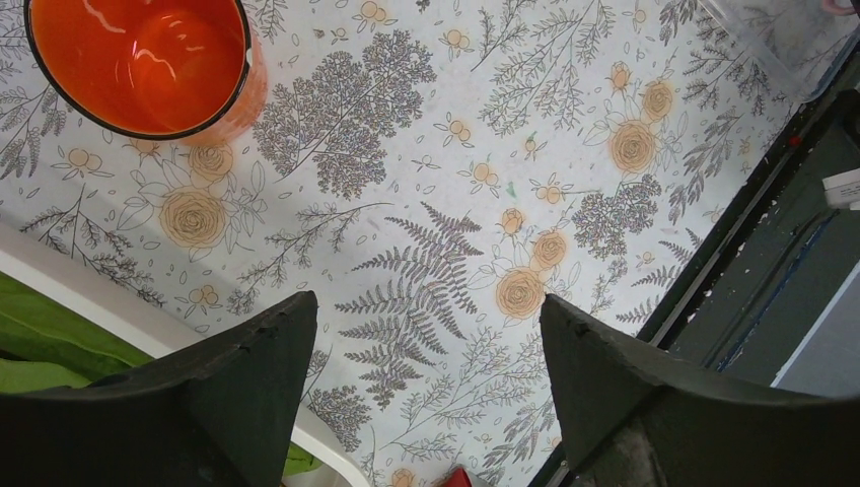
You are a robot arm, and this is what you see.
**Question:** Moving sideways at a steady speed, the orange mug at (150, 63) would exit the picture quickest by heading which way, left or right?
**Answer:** left

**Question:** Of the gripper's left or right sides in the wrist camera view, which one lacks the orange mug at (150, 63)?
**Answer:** right

